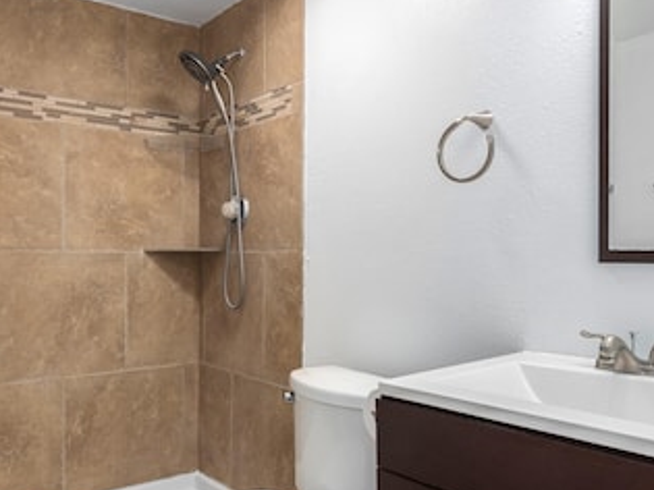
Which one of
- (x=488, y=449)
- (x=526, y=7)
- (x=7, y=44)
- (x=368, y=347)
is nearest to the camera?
(x=488, y=449)

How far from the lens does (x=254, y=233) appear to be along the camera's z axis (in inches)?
100

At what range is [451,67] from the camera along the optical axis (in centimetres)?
173

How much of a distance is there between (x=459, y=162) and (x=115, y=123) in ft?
5.53

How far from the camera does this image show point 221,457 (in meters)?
2.74

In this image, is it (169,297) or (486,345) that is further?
(169,297)

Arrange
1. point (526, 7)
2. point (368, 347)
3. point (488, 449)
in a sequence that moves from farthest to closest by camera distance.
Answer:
point (368, 347)
point (526, 7)
point (488, 449)

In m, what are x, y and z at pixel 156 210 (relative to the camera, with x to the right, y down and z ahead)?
(-0.78, -0.15, 2.84)

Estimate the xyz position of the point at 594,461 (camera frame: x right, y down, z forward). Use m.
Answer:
(0.40, 0.32, 0.86)

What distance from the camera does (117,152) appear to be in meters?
2.74

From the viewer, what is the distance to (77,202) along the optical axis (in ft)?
8.64

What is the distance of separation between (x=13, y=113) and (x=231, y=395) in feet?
4.77

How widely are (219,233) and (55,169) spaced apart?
28.2 inches

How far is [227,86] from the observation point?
2.72m

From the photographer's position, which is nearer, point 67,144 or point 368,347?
point 368,347

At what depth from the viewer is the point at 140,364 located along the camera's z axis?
2781 millimetres

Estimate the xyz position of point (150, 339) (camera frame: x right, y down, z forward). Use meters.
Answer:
(-0.80, 0.44, 2.81)

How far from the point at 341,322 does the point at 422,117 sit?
2.45ft

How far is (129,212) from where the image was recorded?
2767 millimetres

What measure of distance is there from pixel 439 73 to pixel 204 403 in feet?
6.25

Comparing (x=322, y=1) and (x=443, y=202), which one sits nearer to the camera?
(x=443, y=202)

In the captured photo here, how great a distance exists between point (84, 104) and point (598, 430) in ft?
8.03

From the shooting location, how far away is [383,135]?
6.40ft
